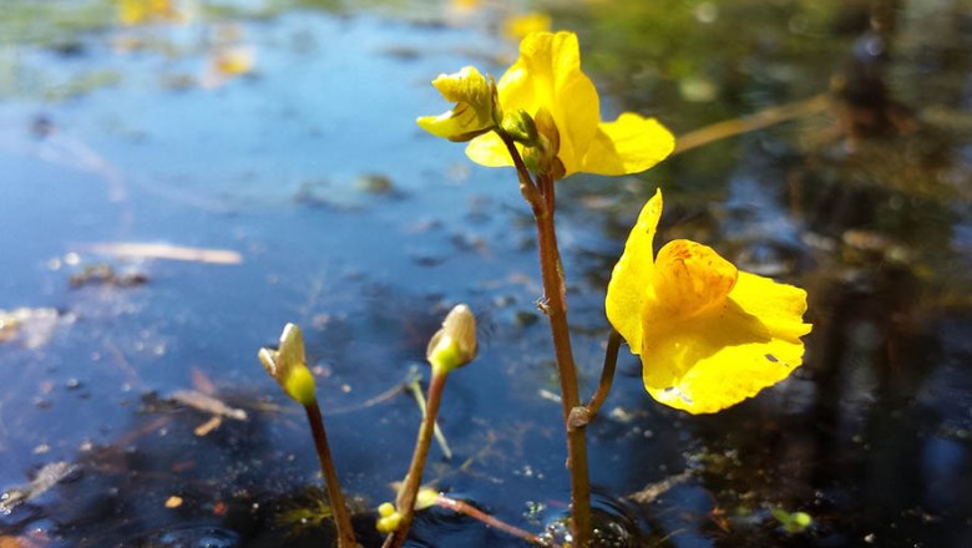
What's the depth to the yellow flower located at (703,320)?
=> Approx. 13.2 centimetres
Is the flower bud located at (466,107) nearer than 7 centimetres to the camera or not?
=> No
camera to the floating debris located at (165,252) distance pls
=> Approx. 21.7 centimetres
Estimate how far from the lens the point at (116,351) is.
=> Approx. 18.7 centimetres
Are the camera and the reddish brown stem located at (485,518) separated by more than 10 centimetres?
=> Yes
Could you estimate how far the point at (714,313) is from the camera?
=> Approx. 13.2 centimetres
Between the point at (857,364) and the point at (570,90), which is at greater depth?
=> The point at (857,364)
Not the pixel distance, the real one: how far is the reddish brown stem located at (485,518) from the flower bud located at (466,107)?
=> Approx. 5.1 centimetres
